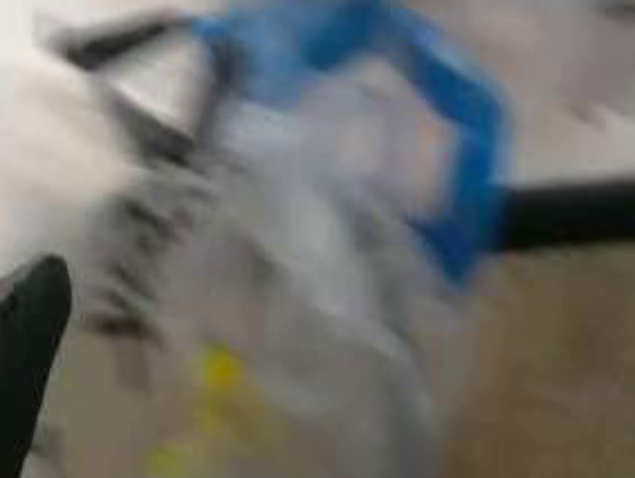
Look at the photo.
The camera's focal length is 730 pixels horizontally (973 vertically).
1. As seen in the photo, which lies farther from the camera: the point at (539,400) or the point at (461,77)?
The point at (539,400) is the more distant one.
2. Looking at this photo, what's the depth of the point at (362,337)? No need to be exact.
About 26 centimetres from the camera.
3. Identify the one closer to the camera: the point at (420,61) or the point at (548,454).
Closer: the point at (420,61)
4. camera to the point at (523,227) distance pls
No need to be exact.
Its depth is about 57 centimetres.
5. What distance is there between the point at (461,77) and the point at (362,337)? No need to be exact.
11 centimetres or so.
